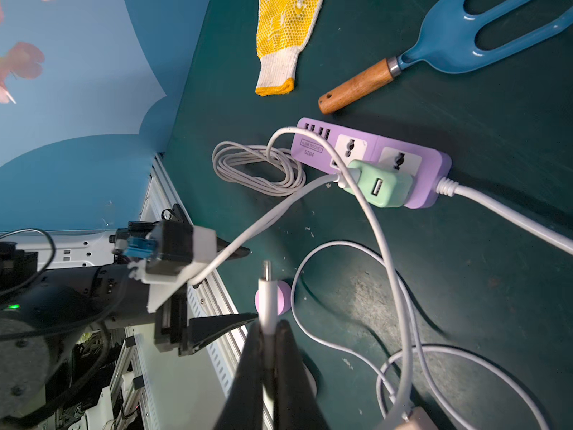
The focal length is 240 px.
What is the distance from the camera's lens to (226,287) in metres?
0.45

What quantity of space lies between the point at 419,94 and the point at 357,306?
0.694 ft

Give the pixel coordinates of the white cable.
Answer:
(266, 294)

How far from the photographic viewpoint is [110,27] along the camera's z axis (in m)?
0.45

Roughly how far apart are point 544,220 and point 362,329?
0.17 metres

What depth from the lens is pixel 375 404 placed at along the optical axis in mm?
268

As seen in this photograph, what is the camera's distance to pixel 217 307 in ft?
1.52

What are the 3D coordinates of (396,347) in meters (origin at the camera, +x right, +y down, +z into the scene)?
(0.106, 0.120, 0.255)

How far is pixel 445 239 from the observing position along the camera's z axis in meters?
0.23

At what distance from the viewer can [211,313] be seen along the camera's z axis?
0.47m

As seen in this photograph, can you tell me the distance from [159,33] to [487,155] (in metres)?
0.63

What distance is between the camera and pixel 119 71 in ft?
1.65

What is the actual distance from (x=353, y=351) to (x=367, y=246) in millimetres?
110

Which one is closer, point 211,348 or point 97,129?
point 211,348

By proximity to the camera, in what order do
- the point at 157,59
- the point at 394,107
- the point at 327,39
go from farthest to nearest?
the point at 157,59 > the point at 327,39 > the point at 394,107

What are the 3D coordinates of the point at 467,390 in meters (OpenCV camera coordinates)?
(0.145, 0.132, 0.220)

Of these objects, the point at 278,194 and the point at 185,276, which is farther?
the point at 278,194

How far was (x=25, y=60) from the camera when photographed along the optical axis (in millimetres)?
407
